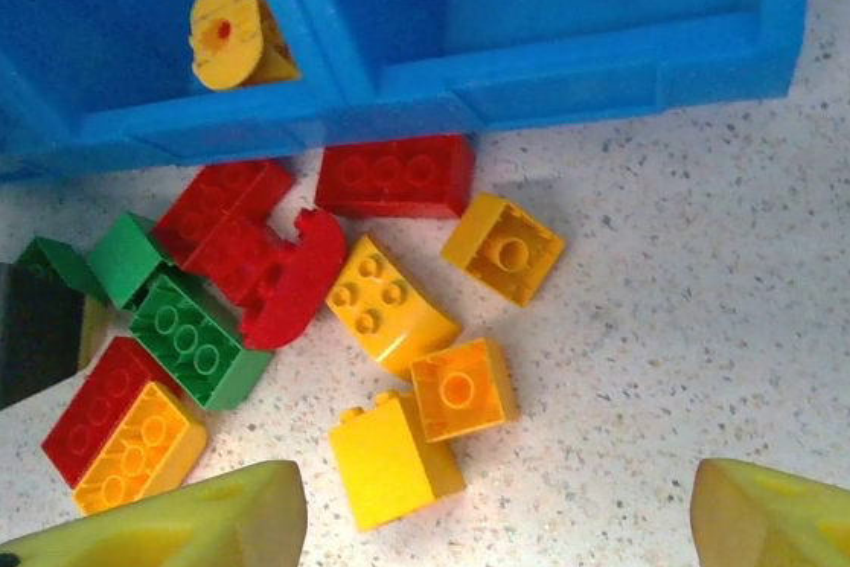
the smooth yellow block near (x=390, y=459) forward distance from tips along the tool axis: 9.0 cm
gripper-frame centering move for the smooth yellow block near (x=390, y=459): Left 3.6 cm and down 8.1 cm
